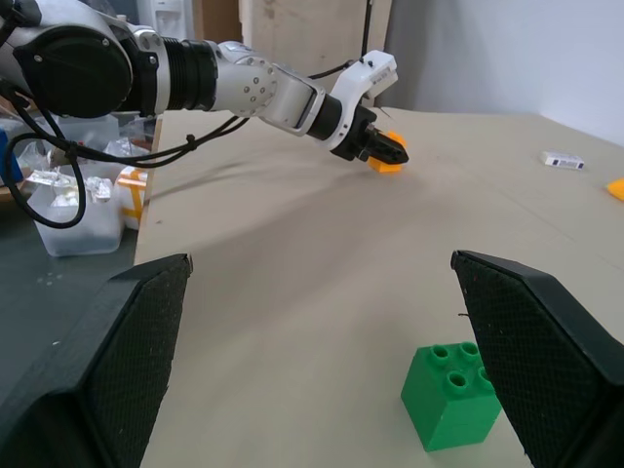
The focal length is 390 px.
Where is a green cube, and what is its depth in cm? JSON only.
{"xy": [453, 395], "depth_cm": 16.8}
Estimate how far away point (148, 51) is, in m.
0.284
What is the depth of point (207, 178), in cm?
41.3
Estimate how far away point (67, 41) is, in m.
0.231
